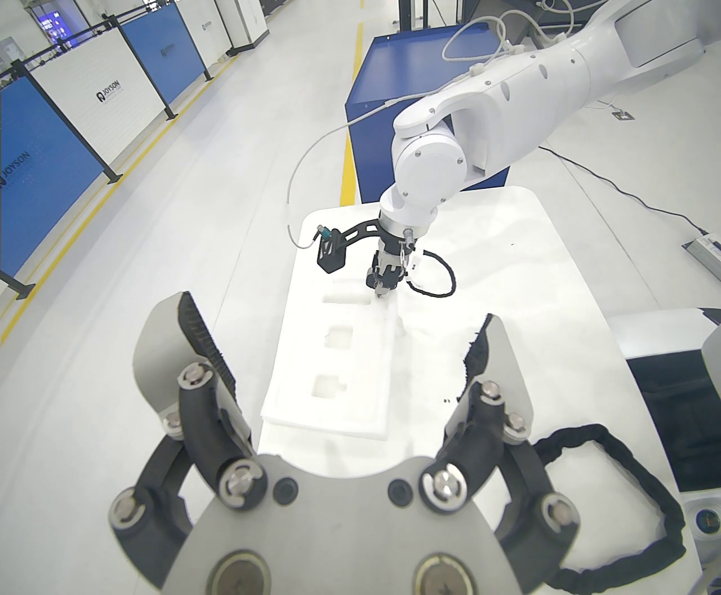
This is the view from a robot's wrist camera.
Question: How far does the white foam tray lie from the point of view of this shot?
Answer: 457 millimetres.

